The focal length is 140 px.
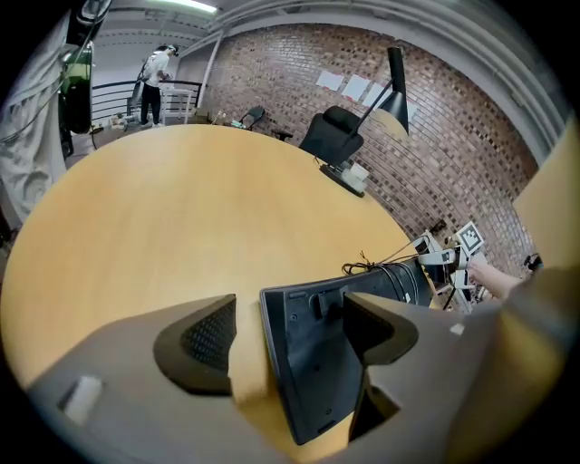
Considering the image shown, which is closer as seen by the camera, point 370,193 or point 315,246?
point 315,246

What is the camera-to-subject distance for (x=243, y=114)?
2.018 meters

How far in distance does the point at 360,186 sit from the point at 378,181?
111.1 cm

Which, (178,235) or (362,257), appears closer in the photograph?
(178,235)

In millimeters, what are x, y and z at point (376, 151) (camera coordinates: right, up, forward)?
(910, 809, 1173)

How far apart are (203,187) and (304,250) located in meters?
0.172

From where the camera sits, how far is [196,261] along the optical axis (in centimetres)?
11.1

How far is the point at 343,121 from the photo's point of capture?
3.139ft

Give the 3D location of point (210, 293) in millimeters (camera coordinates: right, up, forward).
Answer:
(-66, -54, 100)

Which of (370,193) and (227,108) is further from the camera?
(227,108)

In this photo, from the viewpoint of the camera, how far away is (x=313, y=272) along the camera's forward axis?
6.28 inches

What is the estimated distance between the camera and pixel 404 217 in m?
1.218

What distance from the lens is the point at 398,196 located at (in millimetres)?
1196

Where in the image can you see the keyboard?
[308, 372]

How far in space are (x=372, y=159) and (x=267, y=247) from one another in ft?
5.245

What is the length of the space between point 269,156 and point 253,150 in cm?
4.9

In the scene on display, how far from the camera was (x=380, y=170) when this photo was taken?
122.5 centimetres

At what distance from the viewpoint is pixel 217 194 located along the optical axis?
18.1cm
